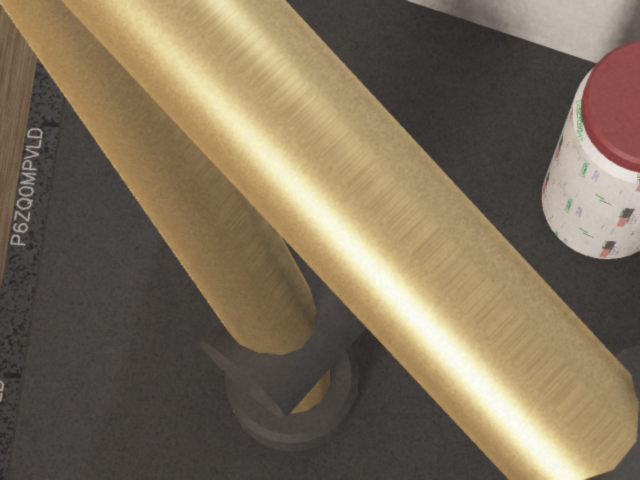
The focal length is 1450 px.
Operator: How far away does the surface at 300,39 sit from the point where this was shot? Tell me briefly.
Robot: 0.363 metres, roughly.
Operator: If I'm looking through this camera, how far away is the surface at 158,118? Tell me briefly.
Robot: Depth: 0.508 metres.
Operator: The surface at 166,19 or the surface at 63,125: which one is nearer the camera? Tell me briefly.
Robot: Looks like the surface at 166,19.
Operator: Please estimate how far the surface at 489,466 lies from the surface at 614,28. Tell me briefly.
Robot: Just about 0.260 metres.
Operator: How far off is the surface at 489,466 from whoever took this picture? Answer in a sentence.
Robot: The camera is 0.805 metres from the surface at 489,466.
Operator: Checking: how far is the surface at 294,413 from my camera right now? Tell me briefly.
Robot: Estimated at 0.781 metres.
